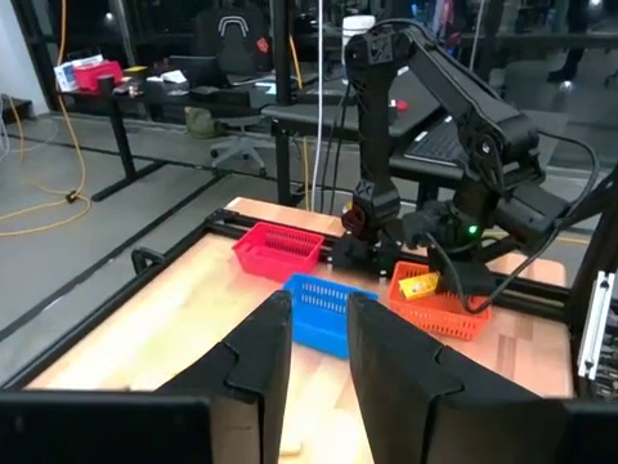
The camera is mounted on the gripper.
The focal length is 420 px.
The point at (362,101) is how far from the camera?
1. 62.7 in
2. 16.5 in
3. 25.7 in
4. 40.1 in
3

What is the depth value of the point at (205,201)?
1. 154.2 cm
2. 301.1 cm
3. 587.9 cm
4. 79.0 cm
2

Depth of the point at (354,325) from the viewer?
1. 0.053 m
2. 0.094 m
2

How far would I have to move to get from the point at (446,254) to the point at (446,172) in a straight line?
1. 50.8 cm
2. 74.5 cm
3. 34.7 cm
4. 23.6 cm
1

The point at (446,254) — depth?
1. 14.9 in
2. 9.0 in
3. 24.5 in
3

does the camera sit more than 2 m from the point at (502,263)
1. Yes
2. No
2

